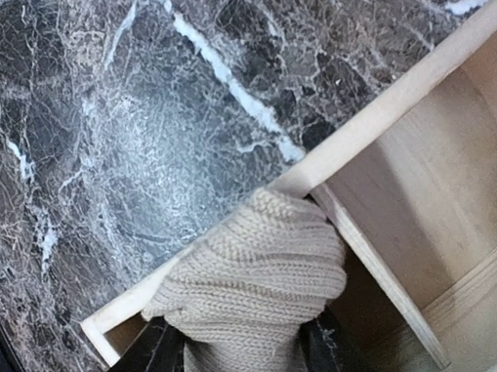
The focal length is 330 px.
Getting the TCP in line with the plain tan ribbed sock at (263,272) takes 0 centimetres right and 3 centimetres up.
